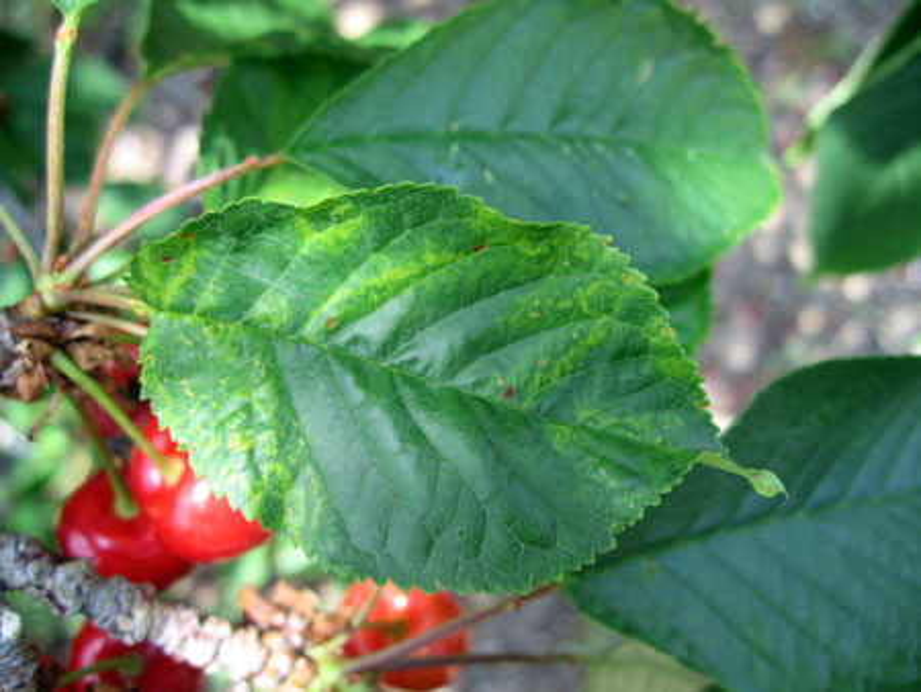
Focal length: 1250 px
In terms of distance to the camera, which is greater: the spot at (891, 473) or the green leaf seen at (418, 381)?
spot at (891, 473)

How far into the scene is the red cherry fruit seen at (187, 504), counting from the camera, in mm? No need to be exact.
180

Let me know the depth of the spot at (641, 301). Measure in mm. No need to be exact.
153

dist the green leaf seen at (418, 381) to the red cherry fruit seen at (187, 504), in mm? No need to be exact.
46

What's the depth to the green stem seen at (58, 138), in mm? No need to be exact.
174

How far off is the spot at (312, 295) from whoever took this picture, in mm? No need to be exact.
155

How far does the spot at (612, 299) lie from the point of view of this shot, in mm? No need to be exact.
154

